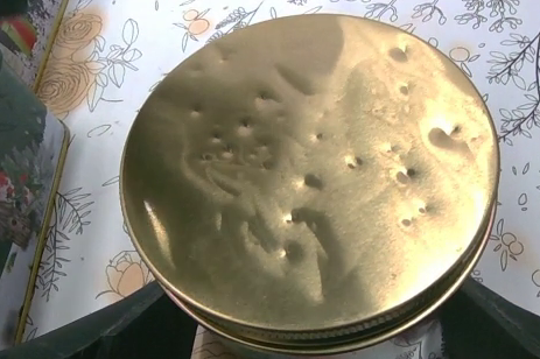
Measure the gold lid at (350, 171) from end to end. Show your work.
Physical size ~ 7.8 cm
Opposite edges: (123, 209), (497, 147)
Size in pixels = sqrt((497 - 123)**2 + (209 - 147)**2) = 379 px
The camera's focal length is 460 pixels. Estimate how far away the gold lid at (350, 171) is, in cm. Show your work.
Depth = focal length * physical size / size in pixels = 460 * 7.8 / 379 = 9.5 cm
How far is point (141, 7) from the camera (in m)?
0.243
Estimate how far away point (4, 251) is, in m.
0.156
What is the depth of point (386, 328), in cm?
8.6
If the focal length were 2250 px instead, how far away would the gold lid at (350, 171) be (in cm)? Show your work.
Depth = focal length * physical size / size in pixels = 2250 * 7.8 / 379 = 46.3 cm
